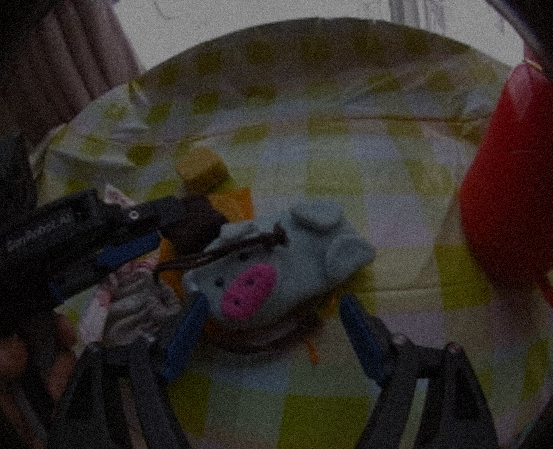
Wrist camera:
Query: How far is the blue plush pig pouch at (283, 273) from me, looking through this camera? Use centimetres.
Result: approx. 12.5 cm
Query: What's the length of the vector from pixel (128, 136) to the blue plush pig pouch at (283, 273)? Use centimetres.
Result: approx. 42.6 cm
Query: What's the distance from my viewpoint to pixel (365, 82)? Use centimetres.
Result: approx. 26.8 cm
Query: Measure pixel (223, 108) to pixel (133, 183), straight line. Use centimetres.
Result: approx. 21.3 cm
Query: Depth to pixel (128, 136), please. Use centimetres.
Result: approx. 32.4 cm
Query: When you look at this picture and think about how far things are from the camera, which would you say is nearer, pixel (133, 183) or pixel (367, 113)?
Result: pixel (367, 113)
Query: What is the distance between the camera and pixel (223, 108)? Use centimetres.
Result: approx. 33.7 cm
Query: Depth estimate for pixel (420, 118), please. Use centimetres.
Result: approx. 22.4 cm
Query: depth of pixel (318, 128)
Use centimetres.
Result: approx. 25.8 cm
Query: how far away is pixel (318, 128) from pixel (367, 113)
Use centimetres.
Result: approx. 8.8 cm
